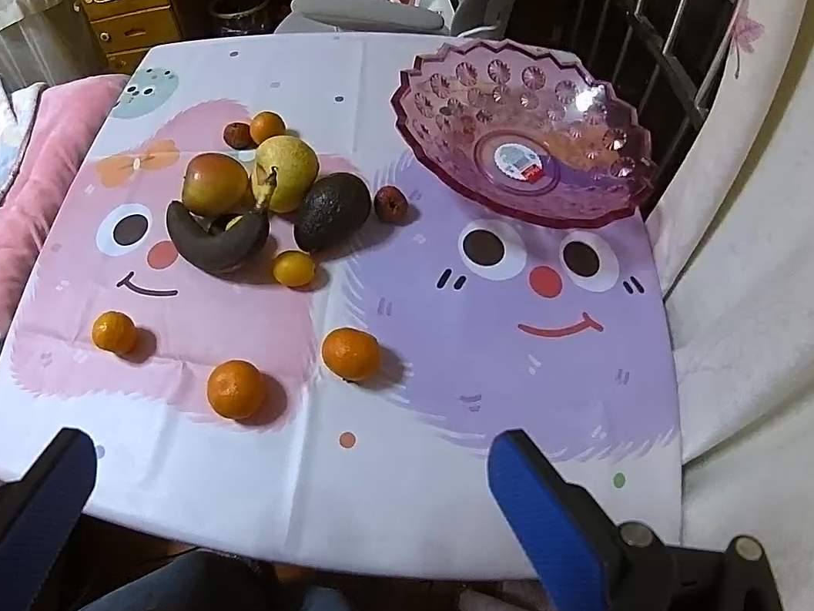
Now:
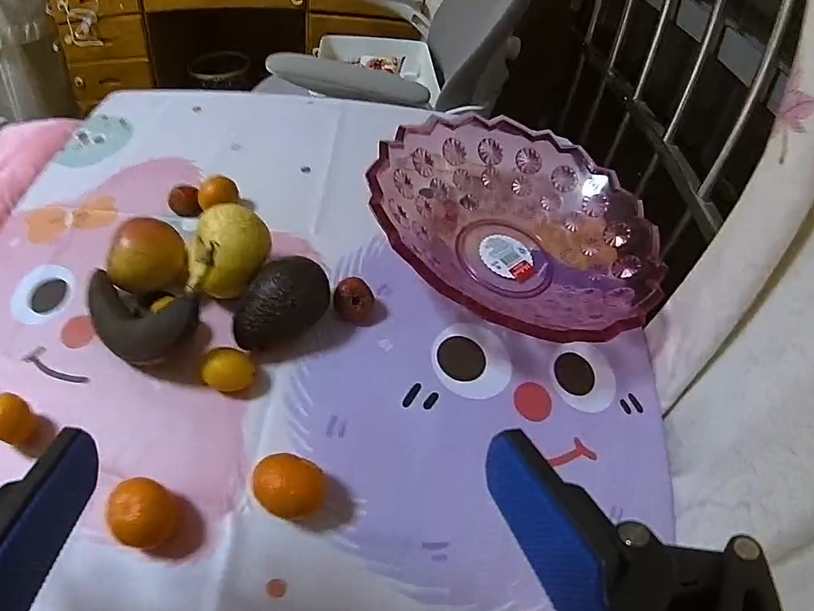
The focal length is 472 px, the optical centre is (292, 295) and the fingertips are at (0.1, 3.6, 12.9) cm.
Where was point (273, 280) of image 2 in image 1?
[324, 193]
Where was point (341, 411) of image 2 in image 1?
[388, 295]
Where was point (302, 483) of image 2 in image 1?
[362, 348]
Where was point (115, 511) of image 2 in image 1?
[215, 389]
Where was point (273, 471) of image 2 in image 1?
[339, 341]
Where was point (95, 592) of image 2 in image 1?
[203, 460]
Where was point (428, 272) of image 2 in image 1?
[450, 179]
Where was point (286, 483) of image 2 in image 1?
[349, 349]
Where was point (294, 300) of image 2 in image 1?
[342, 208]
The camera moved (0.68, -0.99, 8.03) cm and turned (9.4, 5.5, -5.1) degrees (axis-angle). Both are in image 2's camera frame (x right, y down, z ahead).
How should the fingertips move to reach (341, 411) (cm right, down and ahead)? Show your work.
In image 1: (388, 295)
Lens distortion: too large to triangulate
Depth by eye ~ 32.3 cm
Right of the camera ~ 3.5 cm
Down from the camera ~ 8.1 cm
Offset = (right, down, depth) - fingertips = (3.5, 8.1, 32.3) - (0.1, 3.6, 12.9) = (3.4, 4.5, 19.4) cm
Between the fingers? no
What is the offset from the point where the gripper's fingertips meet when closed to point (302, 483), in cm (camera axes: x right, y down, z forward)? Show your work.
In image 1: (362, 348)
Lens distortion: too large to triangulate
Depth by eye ~ 25.7 cm
Right of the camera ~ 0.6 cm
Down from the camera ~ 10.8 cm
Offset = (right, down, depth) - fingertips = (0.6, 10.8, 25.7) - (0.1, 3.6, 12.9) = (0.5, 7.2, 12.8) cm
Between the fingers? no
